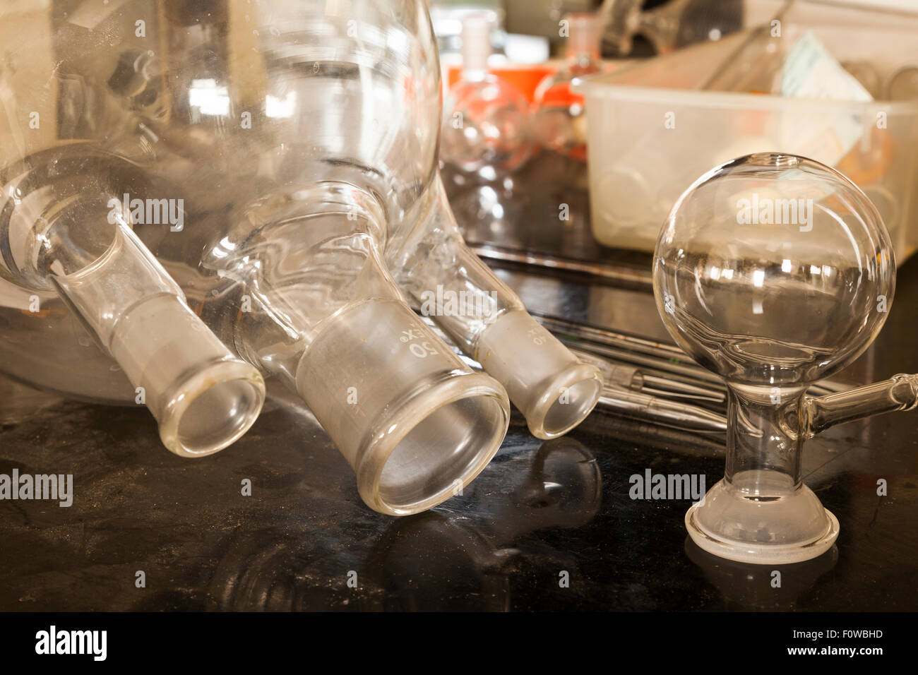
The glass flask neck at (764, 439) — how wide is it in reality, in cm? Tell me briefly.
The glass flask neck at (764, 439) has a width of 2.8 cm.

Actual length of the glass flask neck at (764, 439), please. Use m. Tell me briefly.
End to end, the glass flask neck at (764, 439) spans about 0.040 m.

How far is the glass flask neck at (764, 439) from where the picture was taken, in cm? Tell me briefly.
From the viewpoint of this photo, the glass flask neck at (764, 439) is 57.3 cm away.

